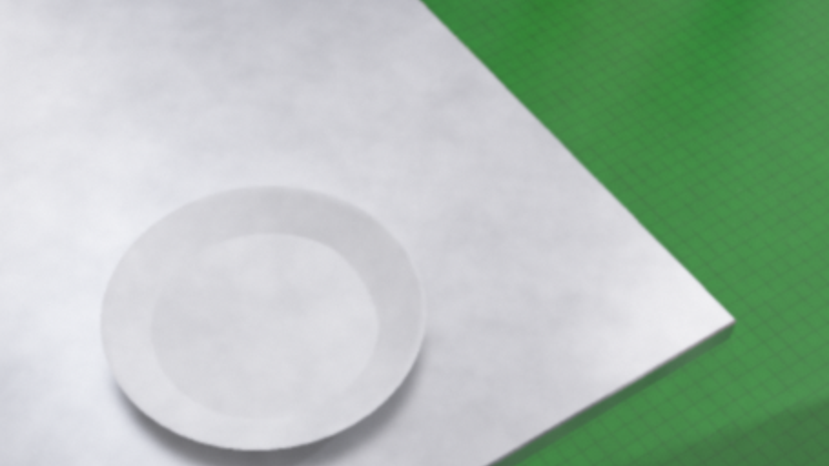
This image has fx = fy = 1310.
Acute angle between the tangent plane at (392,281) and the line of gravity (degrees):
62
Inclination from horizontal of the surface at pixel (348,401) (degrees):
27
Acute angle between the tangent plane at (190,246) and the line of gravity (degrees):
64
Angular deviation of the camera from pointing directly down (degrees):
39
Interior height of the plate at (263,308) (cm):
1.9
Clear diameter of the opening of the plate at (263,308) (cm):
26.4
